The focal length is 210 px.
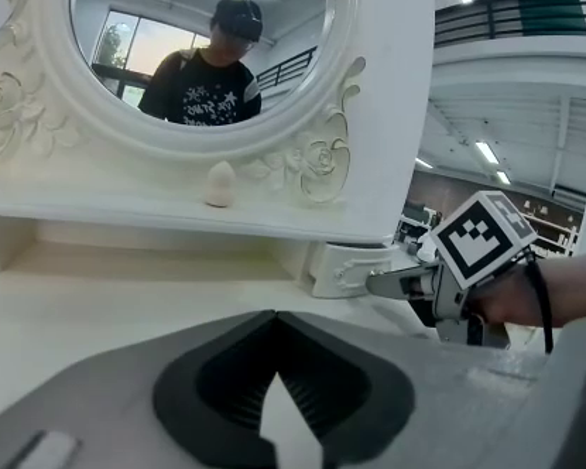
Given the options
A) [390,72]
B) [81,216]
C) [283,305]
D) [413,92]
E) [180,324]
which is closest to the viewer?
[81,216]

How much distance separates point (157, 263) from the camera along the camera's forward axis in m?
0.254

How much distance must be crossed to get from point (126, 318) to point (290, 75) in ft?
1.376

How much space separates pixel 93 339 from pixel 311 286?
0.274 meters

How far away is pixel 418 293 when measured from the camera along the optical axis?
0.747 ft

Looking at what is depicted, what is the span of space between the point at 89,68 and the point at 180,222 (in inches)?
9.74

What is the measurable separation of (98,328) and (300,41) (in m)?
0.504

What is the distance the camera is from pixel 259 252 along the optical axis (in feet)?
1.243

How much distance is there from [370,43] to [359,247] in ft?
1.560

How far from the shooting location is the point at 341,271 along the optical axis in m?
0.307

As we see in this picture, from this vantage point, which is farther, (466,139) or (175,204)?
(466,139)

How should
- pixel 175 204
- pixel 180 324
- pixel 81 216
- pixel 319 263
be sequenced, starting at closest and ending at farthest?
pixel 81 216 < pixel 180 324 < pixel 175 204 < pixel 319 263

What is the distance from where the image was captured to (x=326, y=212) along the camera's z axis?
43.8 centimetres

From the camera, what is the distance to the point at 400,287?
0.811ft

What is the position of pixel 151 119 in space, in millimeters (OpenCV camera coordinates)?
(-181, -145, 214)

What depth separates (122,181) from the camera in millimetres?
223

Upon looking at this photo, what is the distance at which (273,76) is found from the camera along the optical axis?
30.4cm

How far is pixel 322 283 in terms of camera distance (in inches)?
11.88

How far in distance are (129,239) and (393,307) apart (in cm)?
40.7

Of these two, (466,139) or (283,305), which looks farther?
(466,139)

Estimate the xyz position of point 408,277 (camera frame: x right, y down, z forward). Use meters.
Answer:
(0.134, 0.052, 0.237)

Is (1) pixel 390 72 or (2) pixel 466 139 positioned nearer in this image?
(1) pixel 390 72

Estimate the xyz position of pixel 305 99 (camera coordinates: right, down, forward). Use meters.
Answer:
(0.025, -0.222, 0.310)
